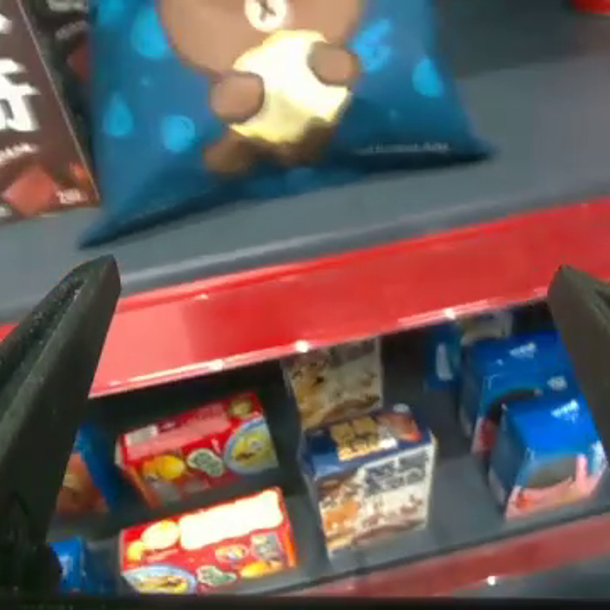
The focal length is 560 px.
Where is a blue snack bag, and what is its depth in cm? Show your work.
Position in the image: (268, 99)
Edges: (91, 123), (437, 45)
Size in pixels = √((437 - 91)² + (123 - 45)²) = 355 px
Actual size ≈ 15.4 cm
Distance = focal length · actual size / size in pixels = 560 · 15.4 / 355 = 24.3 cm
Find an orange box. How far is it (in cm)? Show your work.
Position in the image: (219, 544)
Edges: (121, 573), (290, 525)
Size in pixels = √((290 - 121)² + (573 - 525)²) = 176 px
Actual size ≈ 14.8 cm
Distance = focal length · actual size / size in pixels = 560 · 14.8 / 176 = 47.1 cm
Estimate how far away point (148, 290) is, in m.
0.241
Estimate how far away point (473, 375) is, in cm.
54.4
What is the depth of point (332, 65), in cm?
22.5
